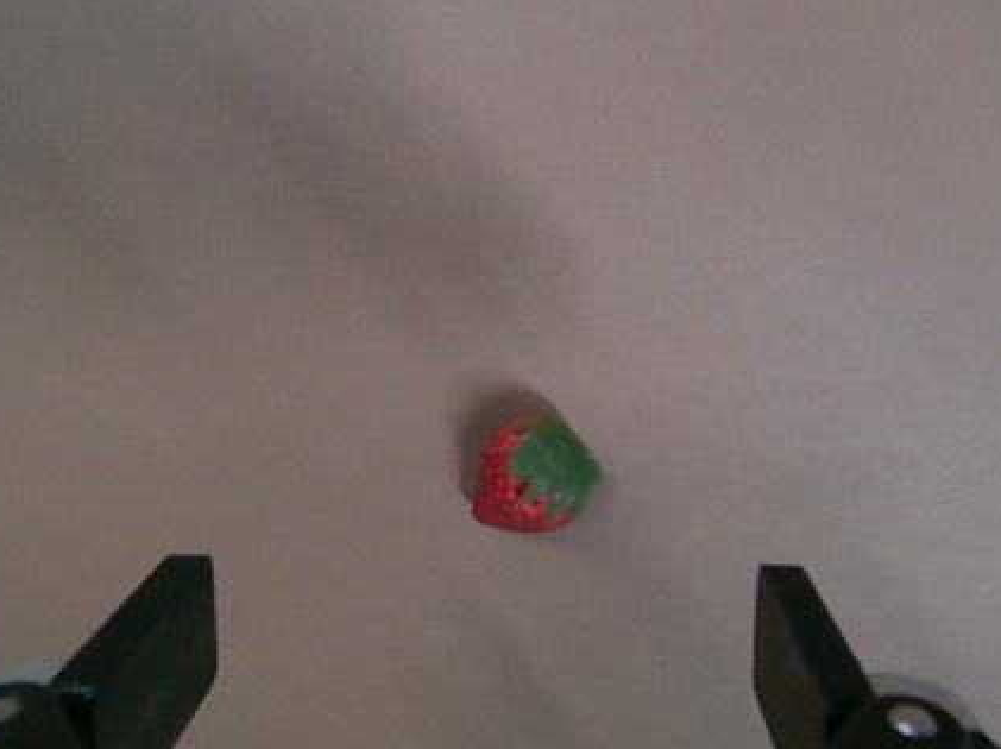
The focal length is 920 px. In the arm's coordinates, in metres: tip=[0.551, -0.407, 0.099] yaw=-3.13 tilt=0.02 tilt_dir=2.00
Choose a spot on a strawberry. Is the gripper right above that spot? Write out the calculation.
Strawberry: at (540, 476)
Where the gripper would land: (504, 458)
Offset right in the image ~ 0.010 m
Offset up in the image ~ -0.005 m
Image right, in the arm's axes = (cos(yaw), sin(yaw)) = (cos(-3.13), sin(-3.13)) = (-1.000, -0.012)
Image up, in the arm's axes = (-sin(yaw), cos(yaw)) = (0.012, -1.000)
Move = offset right * image right + offset up * image up = 0.010 * (-1.000, -0.012) + (-0.005) * (0.012, -1.000) = (-0.010, 0.005) m
New position = tip + move = (0.551, -0.407) + (-0.010, 0.005) = (0.541, -0.402) m
Length of the move = sqrt((-0.010)**2 + 0.005**2) = 0.011 m
Lined up (within 0.02 m)? 0.011 < 0.02, so yes
